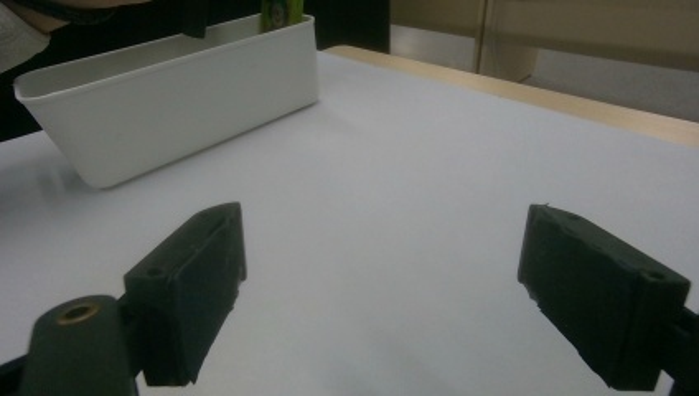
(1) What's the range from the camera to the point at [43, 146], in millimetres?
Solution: around 420 millimetres
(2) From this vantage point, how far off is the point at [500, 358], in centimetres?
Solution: around 18.2 centimetres
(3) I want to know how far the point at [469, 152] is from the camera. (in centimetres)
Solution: around 33.0 centimetres
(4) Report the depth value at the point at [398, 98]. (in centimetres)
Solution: around 43.7 centimetres
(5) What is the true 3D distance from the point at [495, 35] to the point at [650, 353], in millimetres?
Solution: around 1897 millimetres
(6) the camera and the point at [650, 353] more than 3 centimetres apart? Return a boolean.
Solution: true
